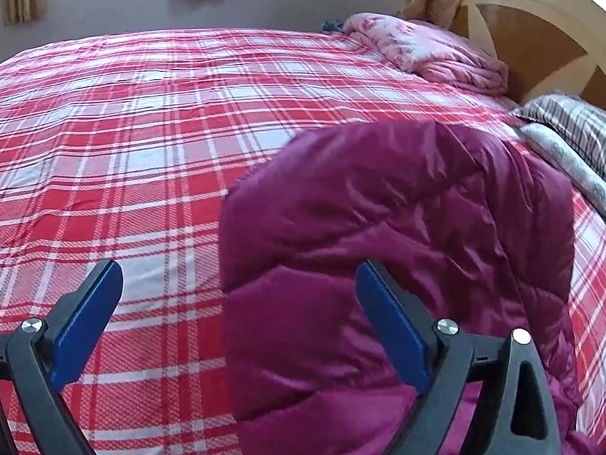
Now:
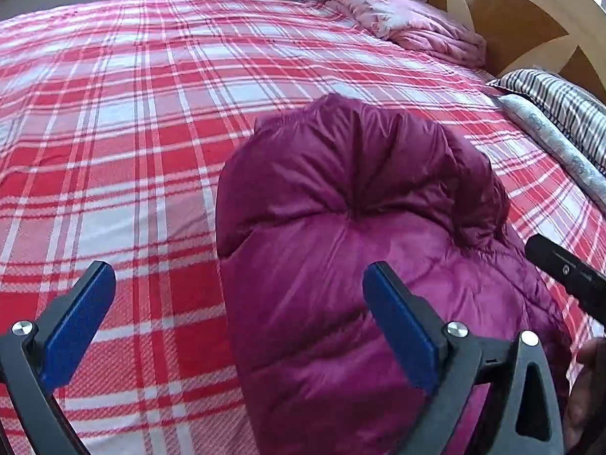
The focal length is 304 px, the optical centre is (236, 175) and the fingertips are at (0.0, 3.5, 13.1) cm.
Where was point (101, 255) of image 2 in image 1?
[132, 302]
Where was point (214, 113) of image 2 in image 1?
[241, 162]
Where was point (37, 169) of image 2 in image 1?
[69, 213]
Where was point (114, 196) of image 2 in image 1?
[145, 244]
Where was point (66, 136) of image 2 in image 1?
[97, 180]
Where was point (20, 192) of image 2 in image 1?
[54, 235]
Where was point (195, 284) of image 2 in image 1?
[219, 333]
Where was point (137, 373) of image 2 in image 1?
[163, 411]
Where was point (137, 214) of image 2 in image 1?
[167, 264]
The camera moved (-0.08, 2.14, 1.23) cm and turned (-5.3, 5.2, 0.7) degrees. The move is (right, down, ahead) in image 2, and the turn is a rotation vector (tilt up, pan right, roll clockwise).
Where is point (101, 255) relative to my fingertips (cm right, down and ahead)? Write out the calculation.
In image 1: (132, 302)
Lens distortion: too large to triangulate
Depth by eye ≈ 19.2 cm
Right of the camera ≈ -9.5 cm
Down from the camera ≈ 5.5 cm
Offset = (right, down, depth) - fingertips = (-9.5, 5.5, 19.2) - (0.0, 3.5, 13.1) = (-9.5, 2.0, 6.1) cm
If I closed now, would that point be between the fingertips? no
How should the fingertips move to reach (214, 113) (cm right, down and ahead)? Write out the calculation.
In image 1: (241, 162)
Lens distortion: small
With the camera's turn undone = (241, 162) rotated by (5.3, -5.2, -0.7) degrees = (213, 134)
Disparity in y = 134 - 113 = 21 px
Pixels from centre = 134 - 175 = -41 px
Depth = (focal length · move down - pixels from centre · move ahead) / disparity = (304 · 2.14 - (-41) · 1.23) / 21 = (650.56 - (-50.43)) / 21 = 700.99 / 21 = 33.4 cm
Right of the camera ≈ -2.6 cm
Down from the camera ≈ -6.9 cm
Offset = (right, down, depth) - fingertips = (-2.6, -6.9, 33.4) - (0.0, 3.5, 13.1) = (-2.6, -10.4, 20.3) cm
If I closed now, would that point be between the fingertips? no
